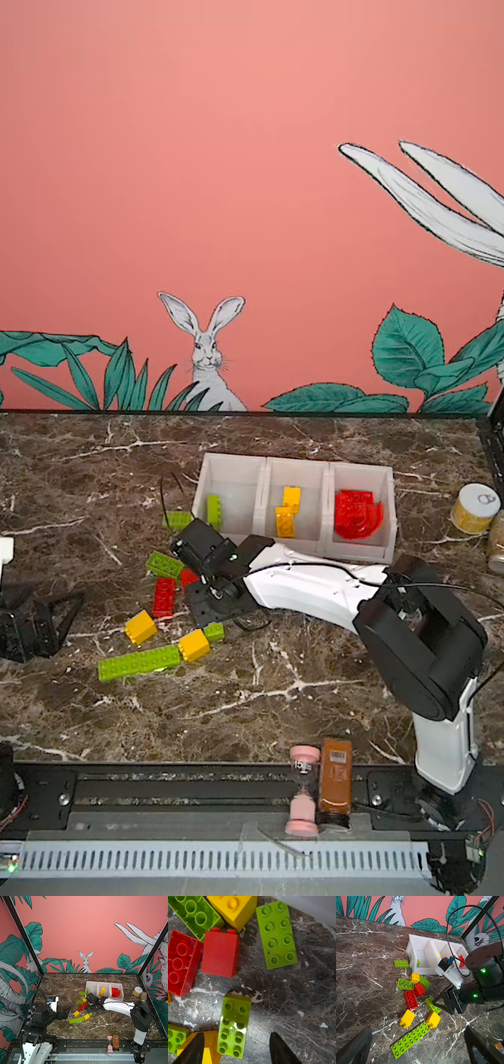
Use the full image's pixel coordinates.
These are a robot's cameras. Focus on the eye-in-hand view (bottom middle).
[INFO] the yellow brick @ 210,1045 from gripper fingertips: 45 mm
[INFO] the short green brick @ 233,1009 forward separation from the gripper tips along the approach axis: 31 mm
